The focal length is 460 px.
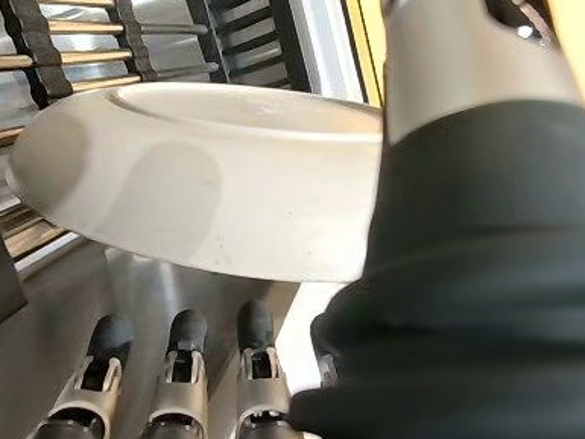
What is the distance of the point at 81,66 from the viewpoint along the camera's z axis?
0.756ft

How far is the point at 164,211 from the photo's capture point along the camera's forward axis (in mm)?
98

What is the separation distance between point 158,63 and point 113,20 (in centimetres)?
4.3

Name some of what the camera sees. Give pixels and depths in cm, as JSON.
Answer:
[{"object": "plate", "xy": [195, 175], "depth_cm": 10.1}]

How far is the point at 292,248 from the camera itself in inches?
3.82

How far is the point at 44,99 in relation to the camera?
0.656ft

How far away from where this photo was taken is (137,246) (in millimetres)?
96

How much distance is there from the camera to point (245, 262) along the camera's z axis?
3.81 inches

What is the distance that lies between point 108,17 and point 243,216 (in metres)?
0.221

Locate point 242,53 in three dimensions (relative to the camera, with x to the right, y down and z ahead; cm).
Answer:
(-4.0, -13.2, 36.5)

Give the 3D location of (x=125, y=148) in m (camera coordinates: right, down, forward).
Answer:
(-0.040, -0.017, 0.106)

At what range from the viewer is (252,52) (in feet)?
1.196

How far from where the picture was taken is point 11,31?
0.190 m
